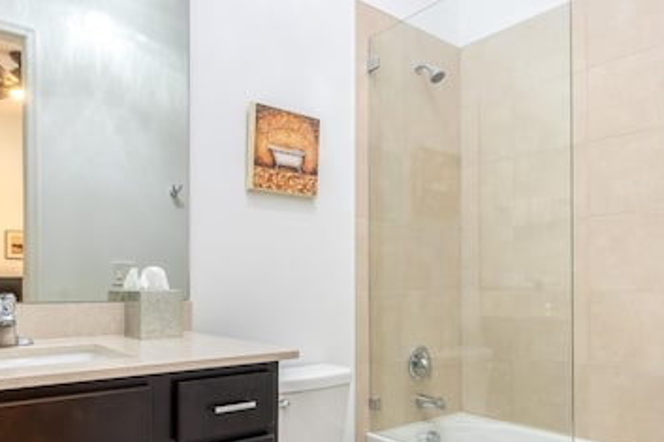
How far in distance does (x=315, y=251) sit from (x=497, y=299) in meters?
0.81

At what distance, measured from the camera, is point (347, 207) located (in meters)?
2.16

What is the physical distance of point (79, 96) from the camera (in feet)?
4.79

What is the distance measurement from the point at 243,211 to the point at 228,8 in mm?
705

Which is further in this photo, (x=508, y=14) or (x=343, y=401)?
(x=508, y=14)

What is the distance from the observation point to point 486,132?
2.40 meters

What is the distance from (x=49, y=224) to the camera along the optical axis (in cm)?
135

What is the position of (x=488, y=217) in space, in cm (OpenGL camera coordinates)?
(66, 0, -236)

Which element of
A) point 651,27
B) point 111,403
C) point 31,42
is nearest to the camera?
point 111,403

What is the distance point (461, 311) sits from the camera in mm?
2316

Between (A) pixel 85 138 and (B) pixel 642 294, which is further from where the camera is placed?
(B) pixel 642 294

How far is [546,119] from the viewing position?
7.22 feet

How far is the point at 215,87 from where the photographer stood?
177 centimetres

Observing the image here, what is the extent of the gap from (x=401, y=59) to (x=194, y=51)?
3.20ft

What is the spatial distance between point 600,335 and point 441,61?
1.31 meters

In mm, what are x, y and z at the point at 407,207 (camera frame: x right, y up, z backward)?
(311, 45, -2315)

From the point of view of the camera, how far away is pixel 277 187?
74.1 inches

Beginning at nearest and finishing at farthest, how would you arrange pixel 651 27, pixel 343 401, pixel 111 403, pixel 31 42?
pixel 111 403 < pixel 31 42 < pixel 343 401 < pixel 651 27

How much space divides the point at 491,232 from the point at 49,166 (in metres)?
1.77

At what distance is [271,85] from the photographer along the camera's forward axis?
1.94 m

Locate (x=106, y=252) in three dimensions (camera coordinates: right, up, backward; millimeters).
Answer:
(-682, -96, -1450)

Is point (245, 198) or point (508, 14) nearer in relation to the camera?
point (245, 198)

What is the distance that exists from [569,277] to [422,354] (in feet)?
2.12
